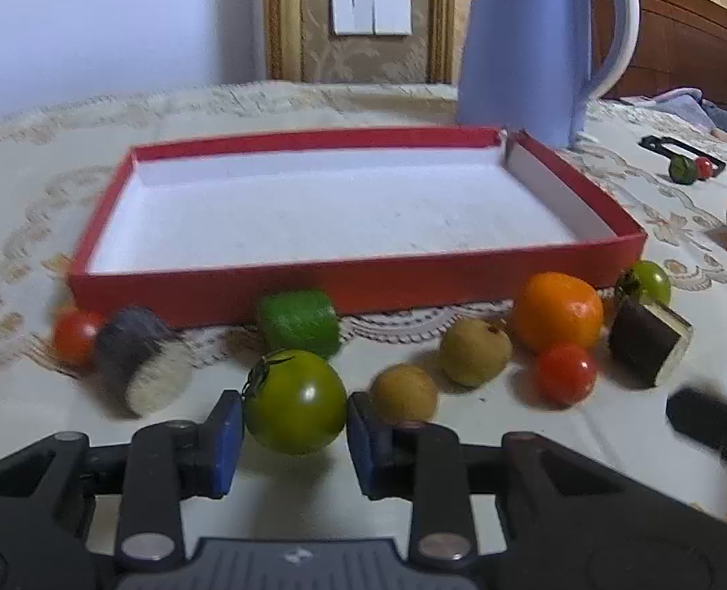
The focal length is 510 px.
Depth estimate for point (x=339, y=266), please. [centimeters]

Roughly 22.4 cm

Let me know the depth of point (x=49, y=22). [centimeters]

Roughly 72.4 cm

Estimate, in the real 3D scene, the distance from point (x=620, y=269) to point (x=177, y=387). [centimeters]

Roughly 24.6 cm

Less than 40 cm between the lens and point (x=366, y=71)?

No

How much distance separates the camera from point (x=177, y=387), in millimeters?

Roughly 190 mm

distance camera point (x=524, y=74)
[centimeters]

Roughly 46.4 cm

